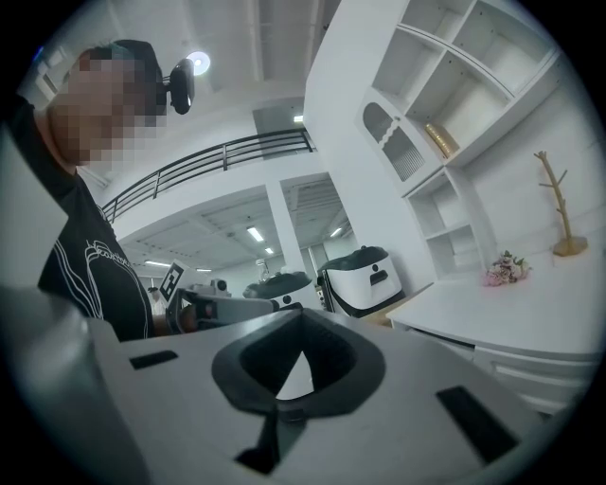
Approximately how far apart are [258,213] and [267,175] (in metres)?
1.28

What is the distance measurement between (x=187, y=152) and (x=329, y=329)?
375.5 cm

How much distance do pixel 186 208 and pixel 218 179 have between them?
0.67 metres

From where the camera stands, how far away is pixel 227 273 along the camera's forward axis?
5.17 m

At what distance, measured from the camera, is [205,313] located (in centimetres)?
14.0

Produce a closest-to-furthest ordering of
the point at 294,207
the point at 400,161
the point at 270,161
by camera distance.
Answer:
1. the point at 400,161
2. the point at 270,161
3. the point at 294,207

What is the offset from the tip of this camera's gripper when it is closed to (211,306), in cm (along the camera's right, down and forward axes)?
(-9.8, 2.2, 3.4)

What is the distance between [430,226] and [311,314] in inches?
35.50

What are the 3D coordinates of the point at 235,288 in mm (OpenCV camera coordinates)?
(-2594, 1813, 5066)

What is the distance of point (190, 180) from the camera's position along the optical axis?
211.8 cm

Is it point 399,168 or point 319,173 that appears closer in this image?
point 399,168

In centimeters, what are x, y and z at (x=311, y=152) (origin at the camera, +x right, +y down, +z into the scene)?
(15.7, -149.8, 219.4)

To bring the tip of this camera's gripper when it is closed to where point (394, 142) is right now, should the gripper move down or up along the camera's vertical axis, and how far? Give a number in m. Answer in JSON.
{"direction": "up", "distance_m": 0.586}

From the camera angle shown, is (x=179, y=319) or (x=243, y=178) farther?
(x=243, y=178)

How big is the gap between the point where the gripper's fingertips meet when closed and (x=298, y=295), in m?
0.85

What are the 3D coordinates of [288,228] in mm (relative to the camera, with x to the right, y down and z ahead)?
(-184, -162, 1816)

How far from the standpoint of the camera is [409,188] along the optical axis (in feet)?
2.04

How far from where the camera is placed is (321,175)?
216.2 cm

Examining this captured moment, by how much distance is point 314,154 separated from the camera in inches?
85.53

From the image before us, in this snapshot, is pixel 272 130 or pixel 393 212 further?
pixel 272 130

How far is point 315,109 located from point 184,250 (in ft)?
15.80

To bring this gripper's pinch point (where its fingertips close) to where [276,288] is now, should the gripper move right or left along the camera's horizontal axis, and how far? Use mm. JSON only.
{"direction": "left", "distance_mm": 157}

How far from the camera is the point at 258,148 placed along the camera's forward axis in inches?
94.75

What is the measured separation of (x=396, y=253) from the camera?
1.18m

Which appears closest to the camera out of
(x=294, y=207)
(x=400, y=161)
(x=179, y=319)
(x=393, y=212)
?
(x=179, y=319)

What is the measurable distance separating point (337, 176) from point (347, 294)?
1572 millimetres

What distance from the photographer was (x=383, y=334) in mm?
64
